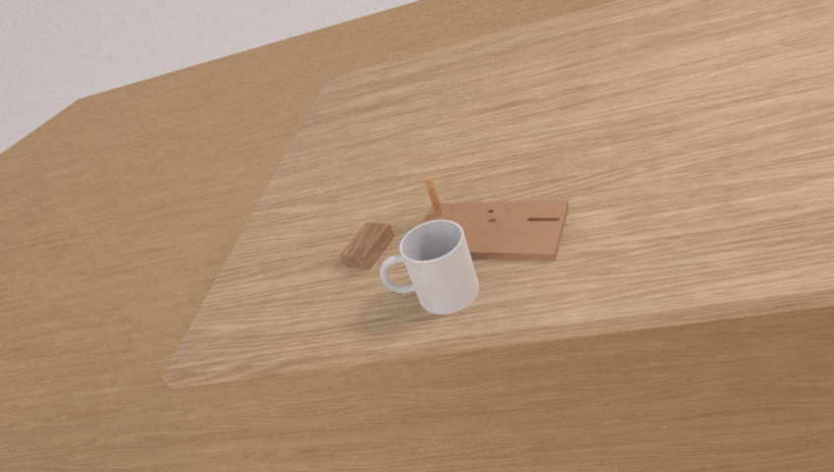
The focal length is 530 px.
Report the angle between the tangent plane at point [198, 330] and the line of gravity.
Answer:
90 degrees
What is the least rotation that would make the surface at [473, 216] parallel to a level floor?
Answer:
0 degrees
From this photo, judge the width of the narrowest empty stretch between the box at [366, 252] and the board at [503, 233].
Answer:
43 mm
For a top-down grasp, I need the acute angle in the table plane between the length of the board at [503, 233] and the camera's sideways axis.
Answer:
21 degrees
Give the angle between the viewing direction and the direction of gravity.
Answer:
55 degrees
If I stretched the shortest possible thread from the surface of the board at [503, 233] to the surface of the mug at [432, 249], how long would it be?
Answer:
25 mm
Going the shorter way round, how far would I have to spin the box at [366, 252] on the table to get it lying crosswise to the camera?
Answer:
63 degrees
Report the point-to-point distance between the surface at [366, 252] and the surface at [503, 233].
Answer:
199 mm
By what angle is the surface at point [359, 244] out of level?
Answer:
0 degrees
